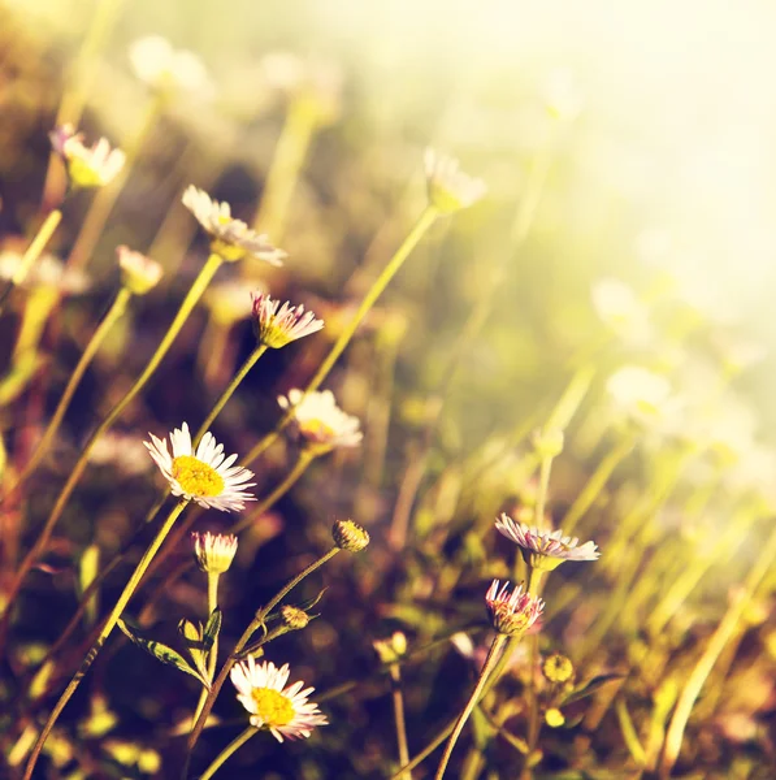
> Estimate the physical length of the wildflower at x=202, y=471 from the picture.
0.019 meters
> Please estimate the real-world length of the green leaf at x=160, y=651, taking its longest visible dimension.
0.016 meters
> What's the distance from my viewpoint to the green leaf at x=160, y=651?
0.183 meters
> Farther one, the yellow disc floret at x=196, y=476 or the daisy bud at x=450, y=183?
the daisy bud
